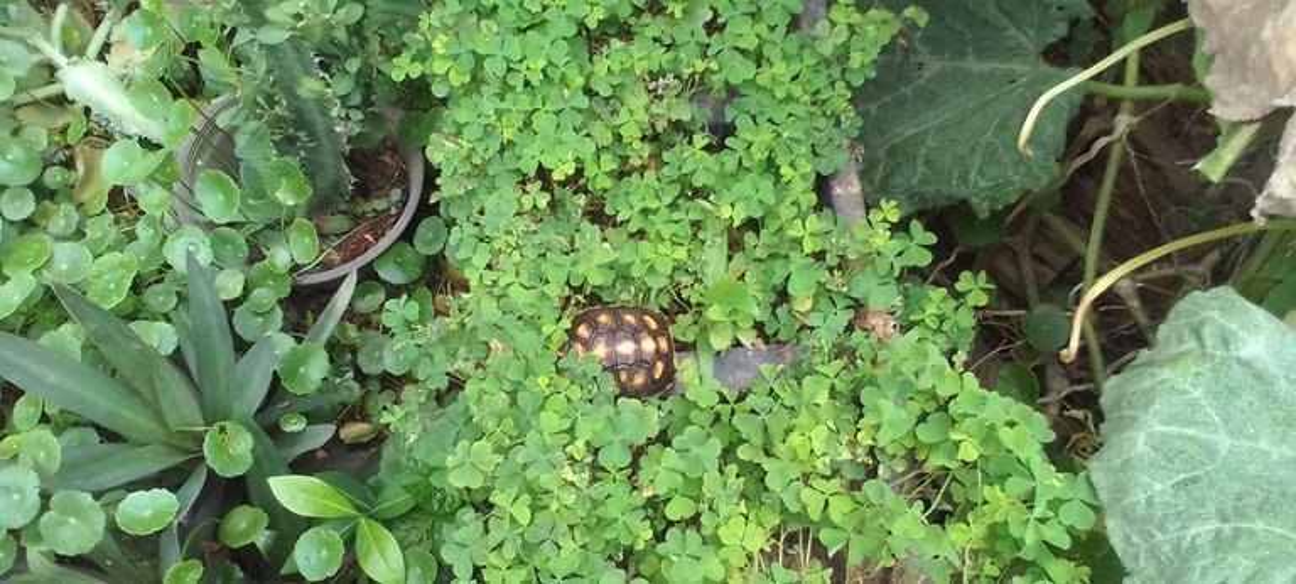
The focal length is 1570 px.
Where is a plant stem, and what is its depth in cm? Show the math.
Pixel: (1101, 220)
Opposite edges: (1094, 382), (1128, 54)
Apparent span = sqrt((1128 - 1094)**2 + (382 - 54)**2) = 330 px
True span ~ 26.6 cm
Distance from the camera = focal length * true span / apparent span = 1570 * 26.6 / 330 = 126.6 cm
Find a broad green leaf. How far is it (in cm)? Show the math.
Pixel: (211, 345)
Opposite edges: (196, 259), (223, 419)
Apparent span = sqrt((223 - 196)**2 + (419 - 259)**2) = 162 px
True span ~ 11.7 cm
Distance from the camera = focal length * true span / apparent span = 1570 * 11.7 / 162 = 113.4 cm
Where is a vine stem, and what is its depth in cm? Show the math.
Pixel: (1090, 75)
Opposite edges: (1018, 135), (1190, 19)
Apparent span = sqrt((1190 - 1018)**2 + (135 - 19)**2) = 207 px
True span ~ 14.9 cm
Distance from the camera = focal length * true span / apparent span = 1570 * 14.9 / 207 = 113.0 cm
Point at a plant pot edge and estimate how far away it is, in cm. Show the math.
Pixel: (304, 279)
Opposite edges: (176, 157), (412, 221)
Apparent span = sqrt((412 - 176)**2 + (221 - 157)**2) = 245 px
True span ~ 20.0 cm
Distance from the camera = focal length * true span / apparent span = 1570 * 20.0 / 245 = 128.2 cm
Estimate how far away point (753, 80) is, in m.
1.143
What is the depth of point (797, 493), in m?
1.023
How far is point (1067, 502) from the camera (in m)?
1.008
